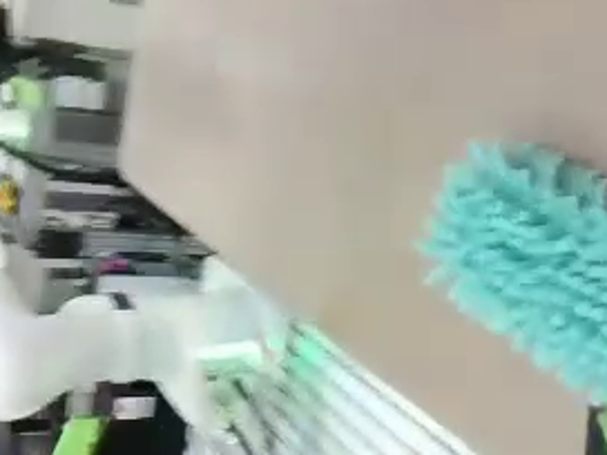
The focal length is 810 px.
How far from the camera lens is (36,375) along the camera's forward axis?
883 millimetres

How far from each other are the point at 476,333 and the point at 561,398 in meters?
0.084

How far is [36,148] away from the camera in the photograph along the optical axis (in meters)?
2.302

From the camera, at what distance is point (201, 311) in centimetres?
103.5

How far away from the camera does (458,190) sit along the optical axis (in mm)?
494

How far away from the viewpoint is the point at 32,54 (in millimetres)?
792

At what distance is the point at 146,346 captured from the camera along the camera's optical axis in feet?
3.233

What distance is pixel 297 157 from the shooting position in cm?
73.1

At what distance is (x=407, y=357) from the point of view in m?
0.589

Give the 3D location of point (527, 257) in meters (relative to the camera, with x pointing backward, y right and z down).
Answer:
(-0.447, 0.128, 0.017)

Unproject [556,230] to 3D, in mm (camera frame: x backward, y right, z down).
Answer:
(-435, 142, 2)

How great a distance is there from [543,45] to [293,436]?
64.9cm

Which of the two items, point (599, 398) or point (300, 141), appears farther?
point (300, 141)

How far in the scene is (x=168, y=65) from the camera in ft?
3.311

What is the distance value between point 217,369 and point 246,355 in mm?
41

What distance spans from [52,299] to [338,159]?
212.7cm

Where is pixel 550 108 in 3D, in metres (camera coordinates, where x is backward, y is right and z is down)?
(-0.477, 0.152, -0.074)

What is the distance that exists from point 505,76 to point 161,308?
62.7cm

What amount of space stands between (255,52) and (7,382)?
0.456 m
